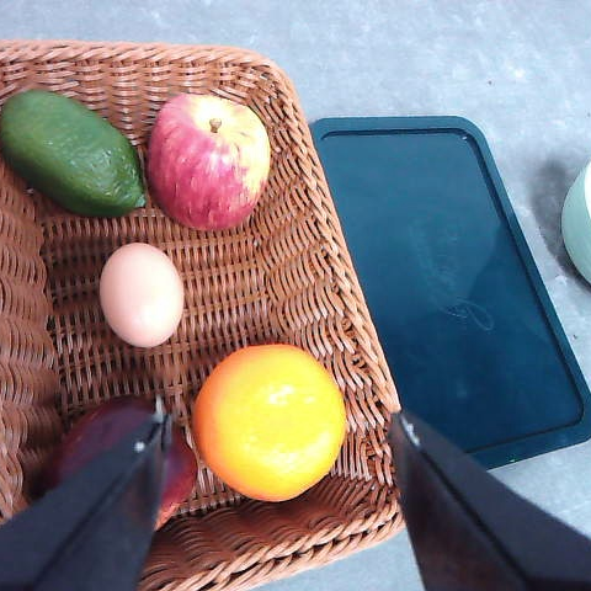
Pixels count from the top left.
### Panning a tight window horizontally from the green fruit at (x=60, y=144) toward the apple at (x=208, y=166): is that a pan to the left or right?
right

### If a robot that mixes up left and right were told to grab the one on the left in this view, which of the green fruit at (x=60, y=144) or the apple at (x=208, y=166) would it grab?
the apple

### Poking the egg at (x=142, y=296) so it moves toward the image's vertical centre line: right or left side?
left

